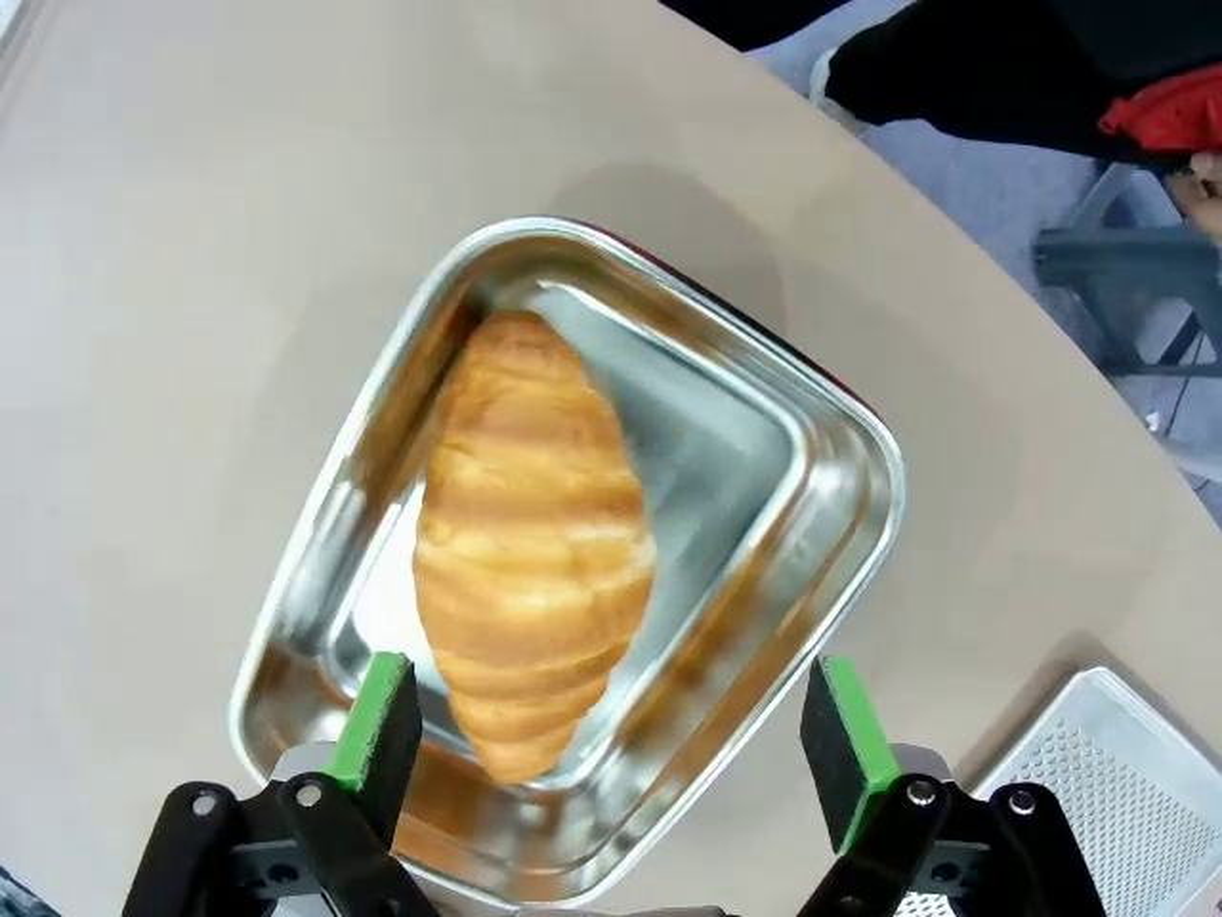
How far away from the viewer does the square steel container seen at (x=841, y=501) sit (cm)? About 18 centimeters
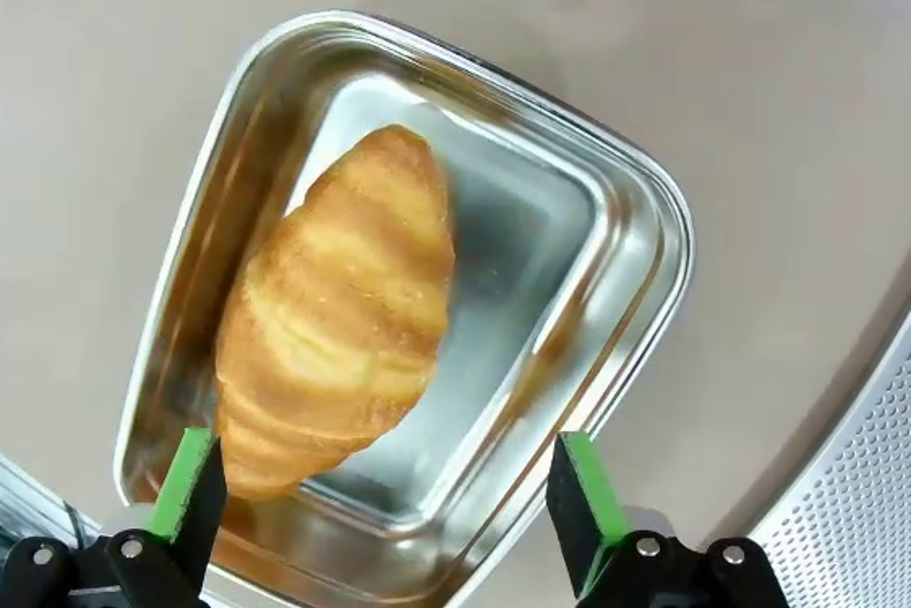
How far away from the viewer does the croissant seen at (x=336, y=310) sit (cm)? About 16 centimeters
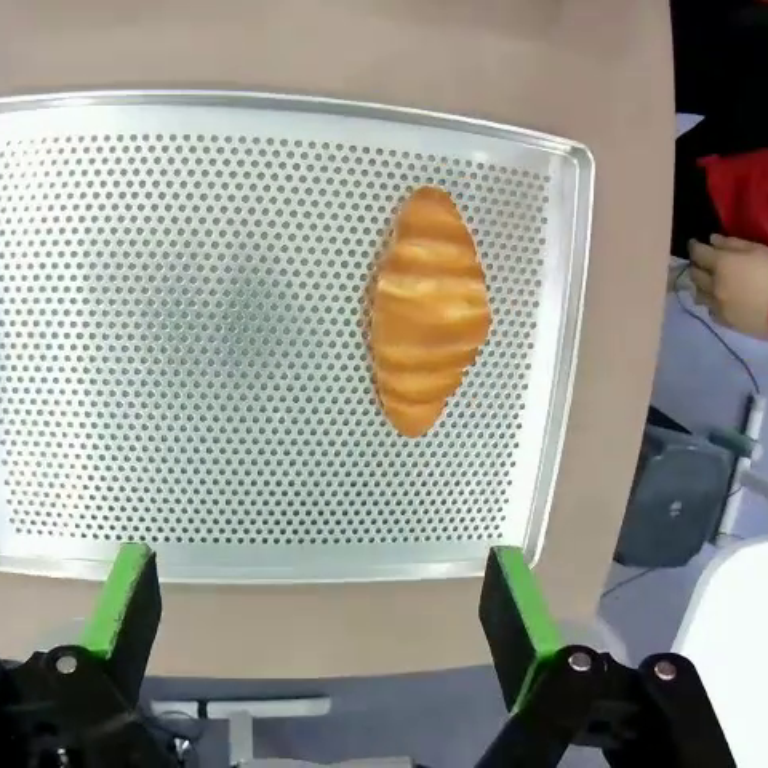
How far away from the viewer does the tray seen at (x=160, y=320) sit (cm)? About 33 centimeters
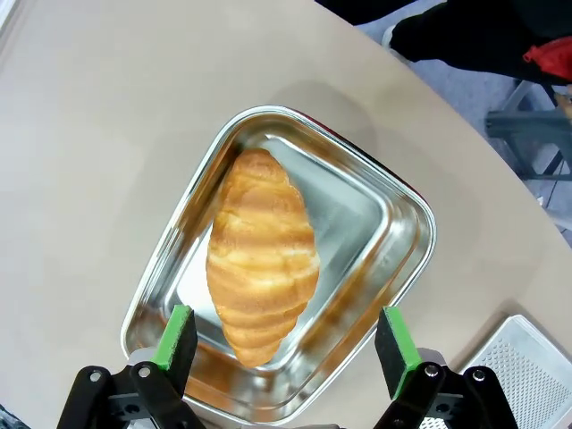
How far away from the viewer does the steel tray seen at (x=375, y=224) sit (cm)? About 21 centimeters
